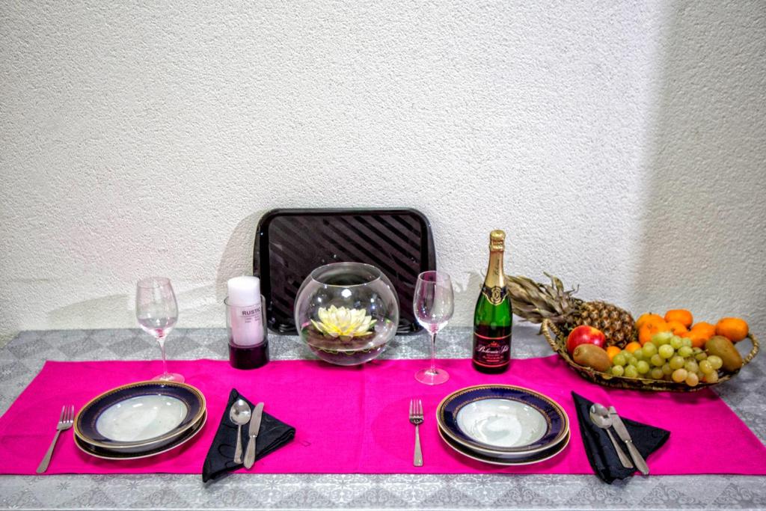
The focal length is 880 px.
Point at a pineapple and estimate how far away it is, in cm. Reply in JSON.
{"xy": [568, 309], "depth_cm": 194.3}
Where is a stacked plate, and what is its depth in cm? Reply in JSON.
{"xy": [139, 420], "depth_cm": 164.7}
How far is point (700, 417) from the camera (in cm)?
169.1
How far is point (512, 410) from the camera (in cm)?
165.8
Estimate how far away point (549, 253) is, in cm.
204.3
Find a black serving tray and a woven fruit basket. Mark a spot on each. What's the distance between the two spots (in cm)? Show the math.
Black serving tray: at (339, 245), depth ≈ 200.6 cm
Woven fruit basket: at (630, 382), depth ≈ 176.4 cm
Gap in the image plane ≈ 66.0 cm
Depth gap = 200.6 - 176.4 = 24.2 cm
Straight-line distance = sqrt(gap in the image plane^2 + depth gap^2) = sqrt(66.0^2 + 24.2^2) = 70.3 cm
